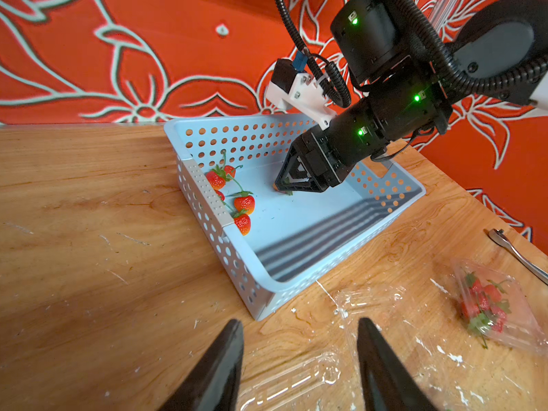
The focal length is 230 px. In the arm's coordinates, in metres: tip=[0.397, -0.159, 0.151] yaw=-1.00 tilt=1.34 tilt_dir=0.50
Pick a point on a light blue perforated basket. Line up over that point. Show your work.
Light blue perforated basket: at (308, 228)
Going straight down, the gripper lands at: (247, 401)
Gap right in the picture ~ 0.053 m
Gap up in the picture ~ 0.176 m
Picture right, in the arm's axes = (cos(yaw), sin(yaw)) = (cos(-1.00), sin(-1.00)) = (0.540, -0.841)
Picture up, in the arm's axes = (-sin(yaw), cos(yaw)) = (0.841, 0.540)
Move = gap right * picture right + gap up * picture up = 0.053 * (0.540, -0.841) + 0.176 * (0.841, 0.540) = (0.177, 0.050) m
Target = tip + move = (0.397, -0.159) + (0.177, 0.050) = (0.574, -0.109) m
Distance to move = sqrt(0.177**2 + 0.050**2) = 0.184 m
Lined up to begin with (within 0.02 m)? 0.184 >= 0.02, so no
